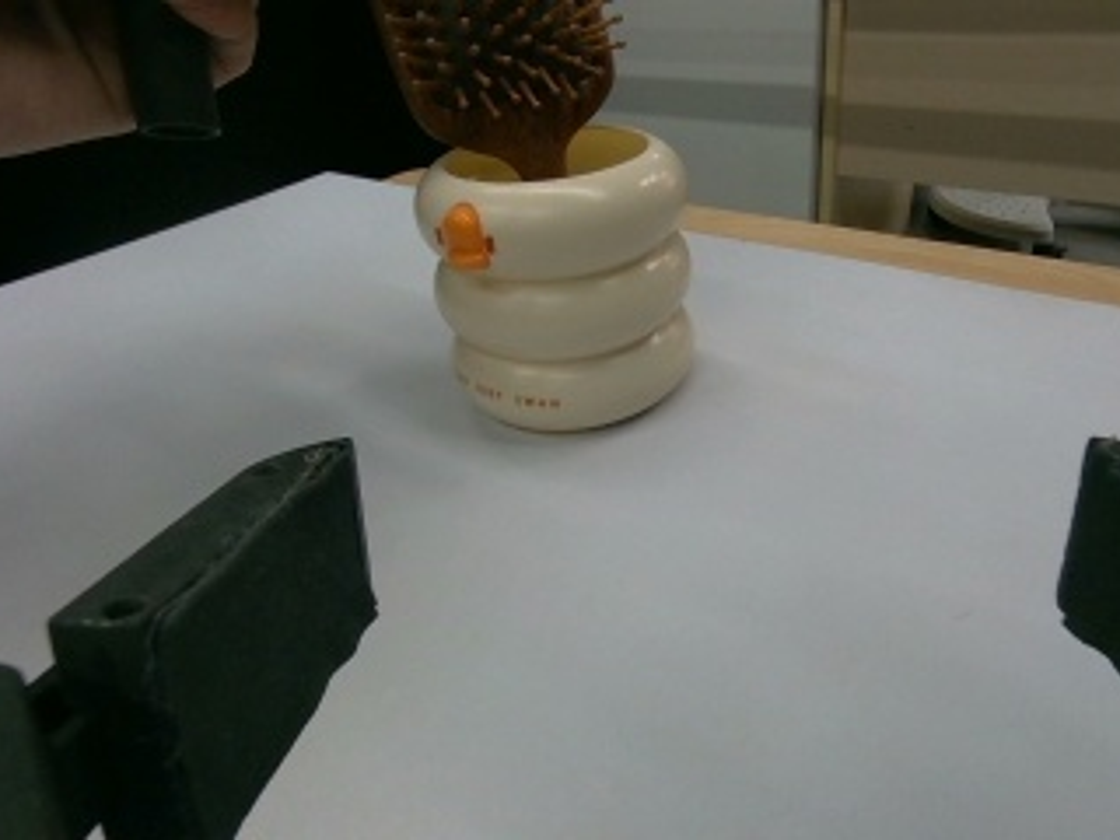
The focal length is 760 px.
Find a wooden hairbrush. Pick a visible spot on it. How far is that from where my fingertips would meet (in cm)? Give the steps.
Where the fingertips would meet: pixel (706, 464), depth: about 11.2 cm
Wooden hairbrush: pixel (505, 71), depth: about 26.5 cm
Ahead = object depth - fingertip depth = 26.5 - 11.2 = 15.3 cm
Right of the fingertips: about -5.8 cm
Down from the fingertips: about -12.8 cm
Total distance = sqrt(ahead^2 + right^2 + down^2) = sqrt(15.3^2 + (-5.8)^2 + (-12.8)^2) = 20.8 cm
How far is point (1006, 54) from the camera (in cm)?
122.5
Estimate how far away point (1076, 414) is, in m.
0.288
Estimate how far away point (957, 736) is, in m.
0.184
